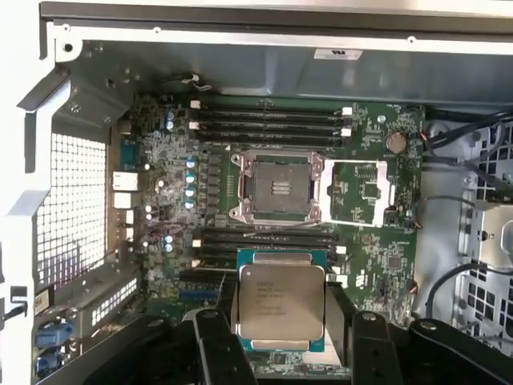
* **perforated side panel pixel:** (76, 201)
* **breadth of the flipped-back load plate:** 69 mm
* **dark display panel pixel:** not visible
